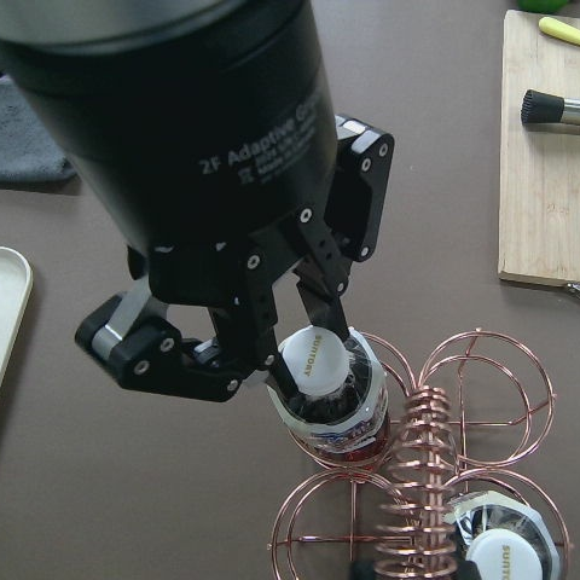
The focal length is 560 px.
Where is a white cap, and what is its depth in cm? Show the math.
Location: (315, 355)
Endpoints: (302, 329), (333, 390)
Size in the image = sqrt((333 - 302)^2 + (390 - 329)^2) = 68 px
Real size: about 3.8 cm
Distance = focal length * real size / size in the image = 560 * 3.8 / 68 = 31.3 cm
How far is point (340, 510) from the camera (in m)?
0.436
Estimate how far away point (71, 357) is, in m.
0.468
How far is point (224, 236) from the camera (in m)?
0.167
